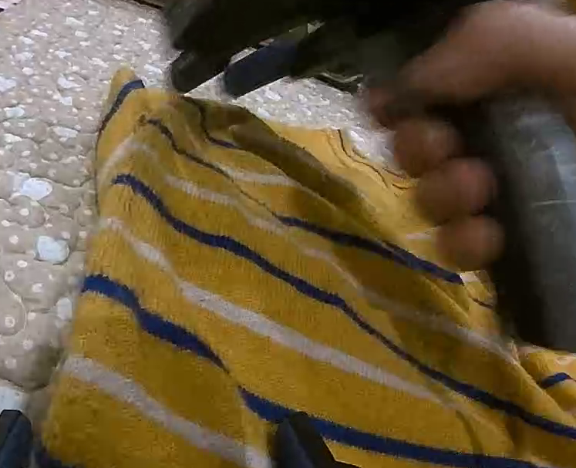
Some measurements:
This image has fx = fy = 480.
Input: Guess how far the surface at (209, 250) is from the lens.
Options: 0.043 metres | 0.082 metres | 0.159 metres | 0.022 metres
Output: 0.159 metres
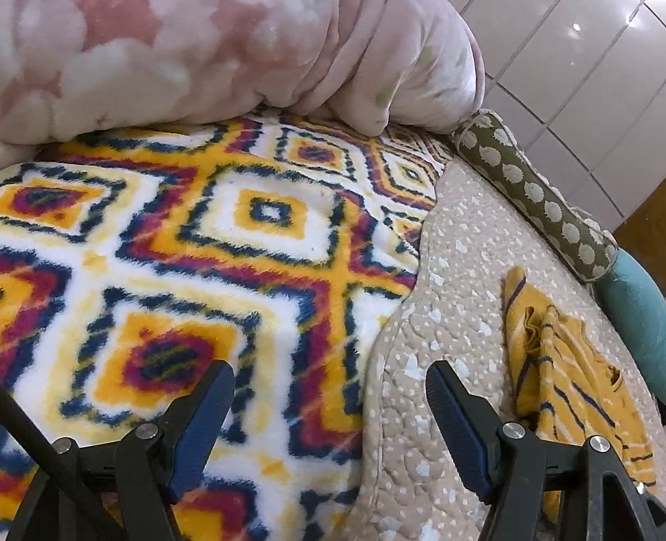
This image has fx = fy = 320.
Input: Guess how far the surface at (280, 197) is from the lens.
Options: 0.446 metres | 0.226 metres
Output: 0.226 metres
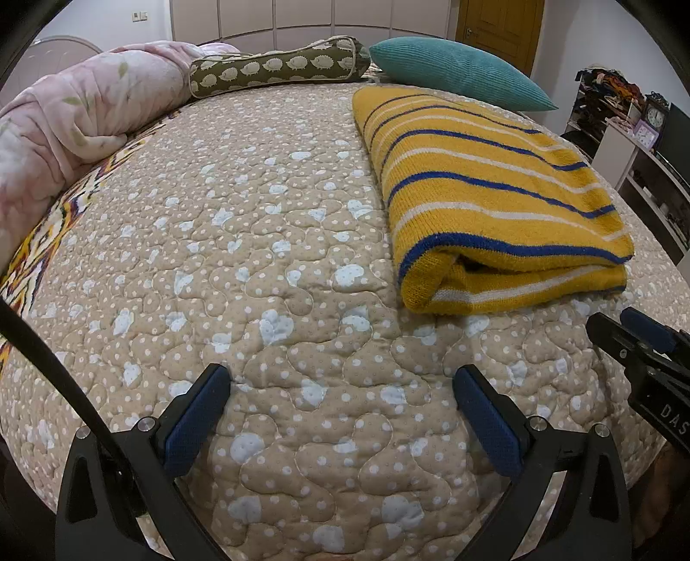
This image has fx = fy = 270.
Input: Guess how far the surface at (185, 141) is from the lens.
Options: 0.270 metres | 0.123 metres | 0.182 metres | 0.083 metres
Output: 0.270 metres
